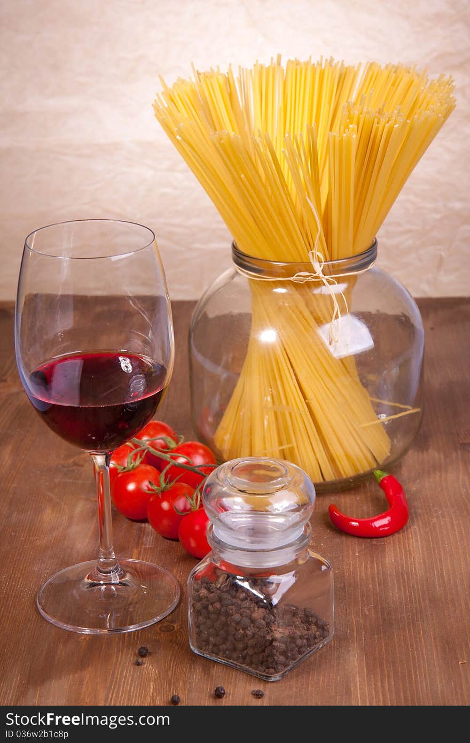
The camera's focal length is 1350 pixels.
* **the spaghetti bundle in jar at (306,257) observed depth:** 777 mm
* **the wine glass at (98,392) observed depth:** 662 mm
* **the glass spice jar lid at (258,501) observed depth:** 658 mm
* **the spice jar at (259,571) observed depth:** 660 mm
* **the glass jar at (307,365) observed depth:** 788 mm
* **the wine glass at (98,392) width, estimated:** 69 mm
